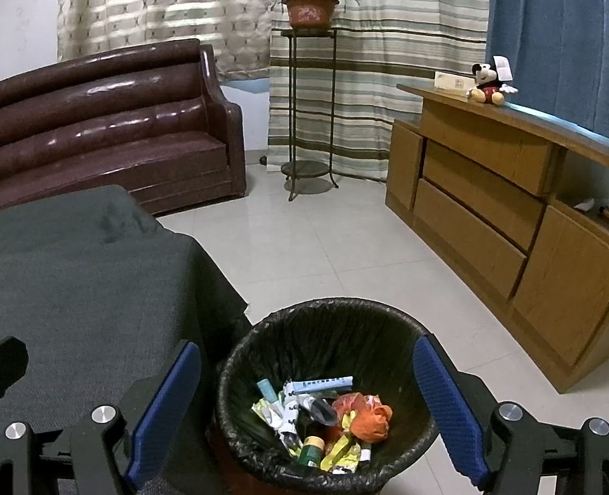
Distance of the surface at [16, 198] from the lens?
It's 121.6 cm away.

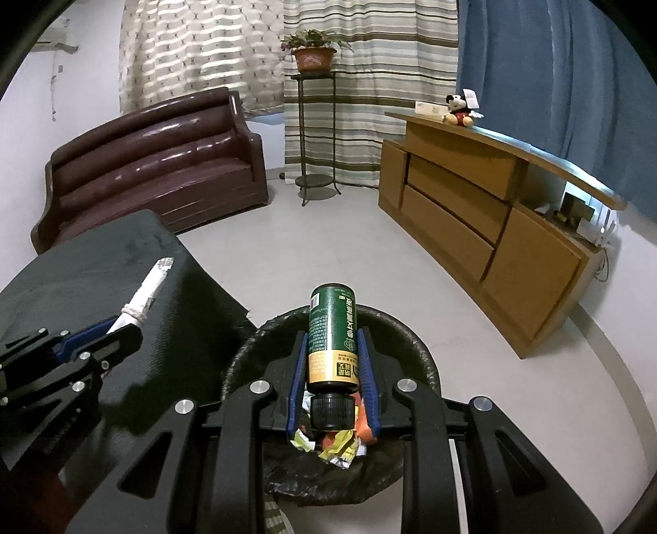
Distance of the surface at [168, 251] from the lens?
It's 35.2 cm away.

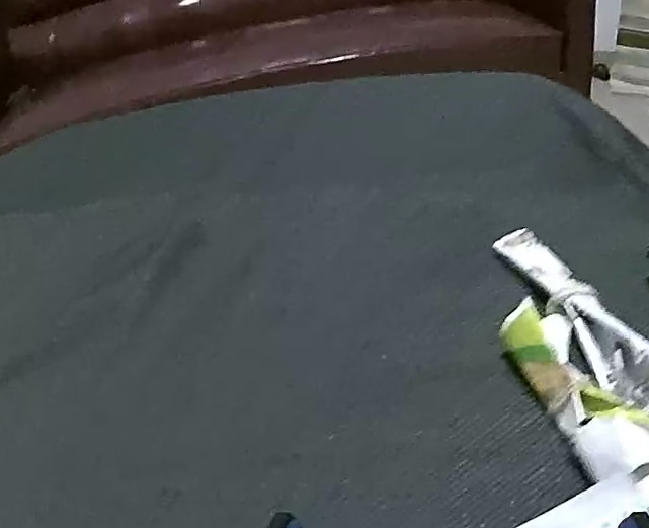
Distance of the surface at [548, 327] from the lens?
It's 19.7 cm away.

